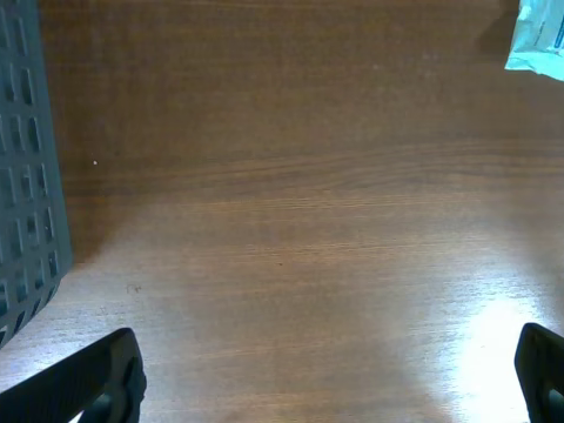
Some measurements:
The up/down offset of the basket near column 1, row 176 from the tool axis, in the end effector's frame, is 2.3 centimetres down.
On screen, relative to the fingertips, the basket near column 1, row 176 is higher.
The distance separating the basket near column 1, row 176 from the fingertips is 29.6 centimetres.
